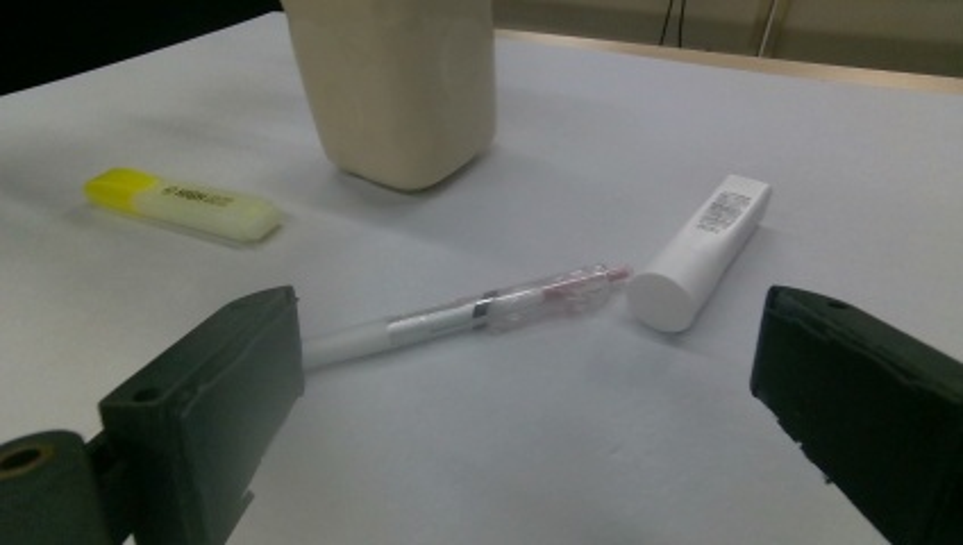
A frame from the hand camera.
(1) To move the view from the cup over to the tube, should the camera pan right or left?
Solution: right
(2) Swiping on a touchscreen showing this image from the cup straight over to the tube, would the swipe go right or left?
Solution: right
